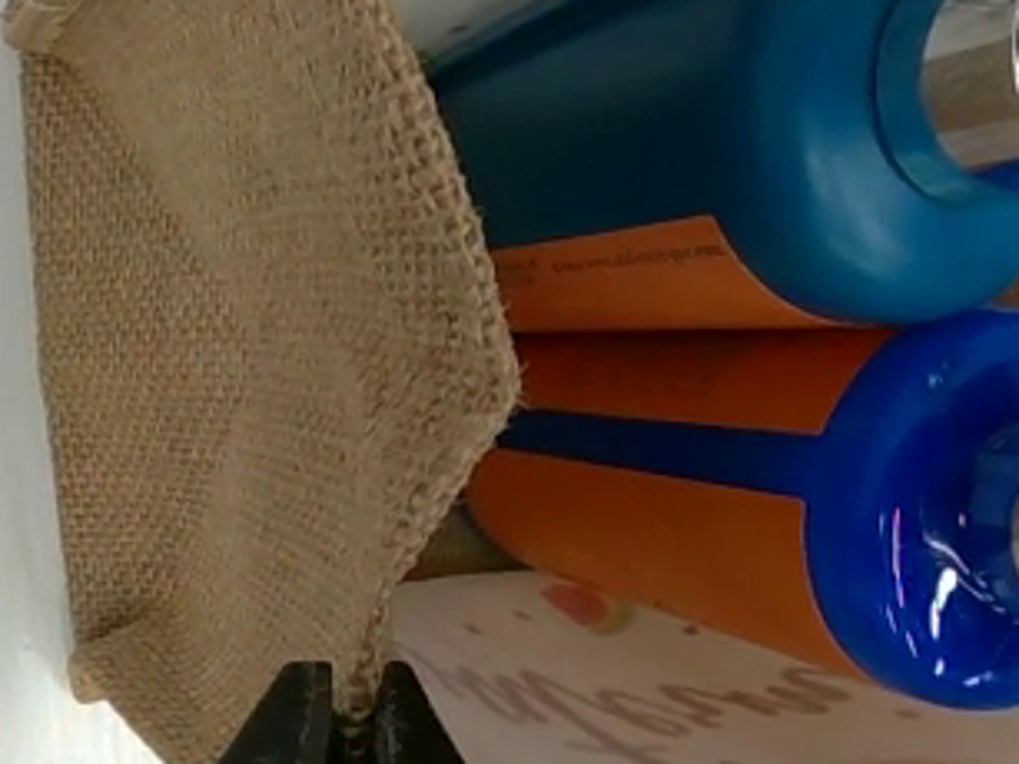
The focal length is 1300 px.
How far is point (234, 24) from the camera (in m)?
0.14
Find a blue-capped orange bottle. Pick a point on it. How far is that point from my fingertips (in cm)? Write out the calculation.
Where the fingertips would meet: pixel (347, 698), depth ≈ 14.9 cm
Blue-capped orange bottle: pixel (954, 509), depth ≈ 16.4 cm
Ahead = object depth − fingertip depth = 16.4 − 14.9 = 1.5 cm
Right of the fingertips ≈ 7.7 cm
Down from the fingertips ≈ -2.2 cm
Distance = √(ahead² + right² + down²) = √(1.5² + 7.7² + (-2.2)²) = 8.1 cm
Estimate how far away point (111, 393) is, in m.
0.24
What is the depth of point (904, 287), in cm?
15.6
